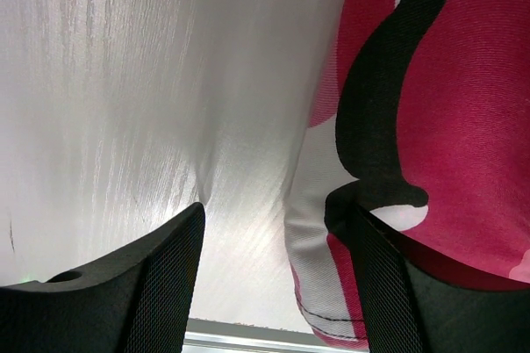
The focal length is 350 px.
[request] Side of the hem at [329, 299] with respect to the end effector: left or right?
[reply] right
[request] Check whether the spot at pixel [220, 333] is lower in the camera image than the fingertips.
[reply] yes
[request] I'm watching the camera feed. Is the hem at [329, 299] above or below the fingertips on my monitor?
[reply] below
